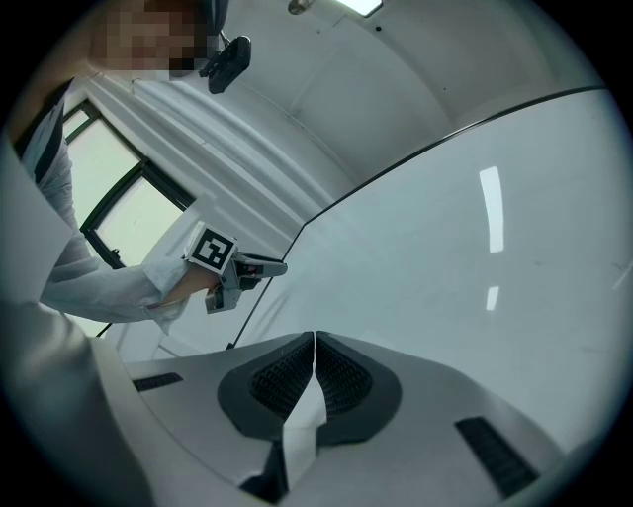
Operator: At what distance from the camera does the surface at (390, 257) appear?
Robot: approximately 18.0 cm
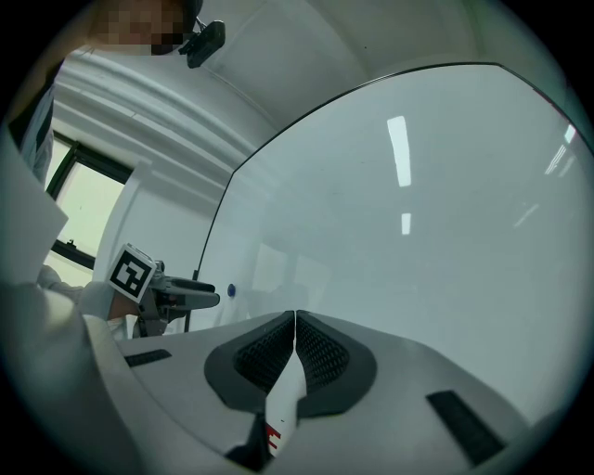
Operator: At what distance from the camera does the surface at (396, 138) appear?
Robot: approximately 15.8 cm
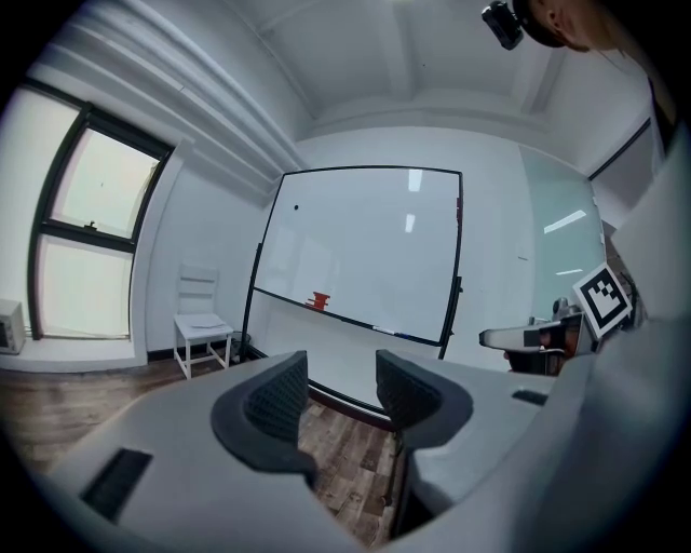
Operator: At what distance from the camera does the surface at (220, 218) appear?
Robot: approximately 124.5 cm
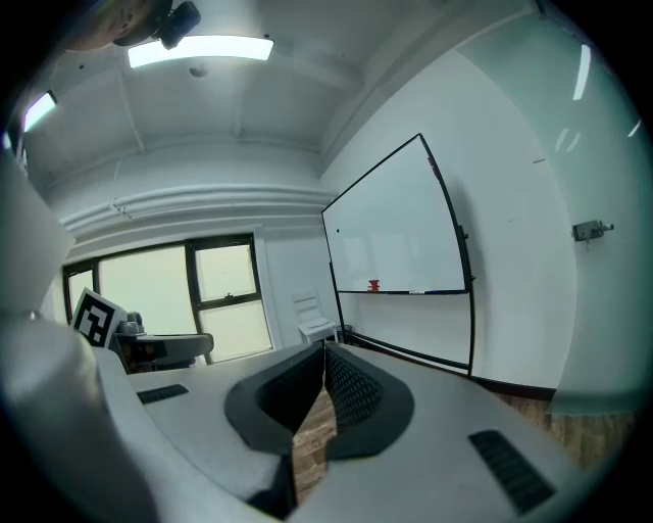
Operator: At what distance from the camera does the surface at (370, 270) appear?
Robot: approximately 117.8 cm
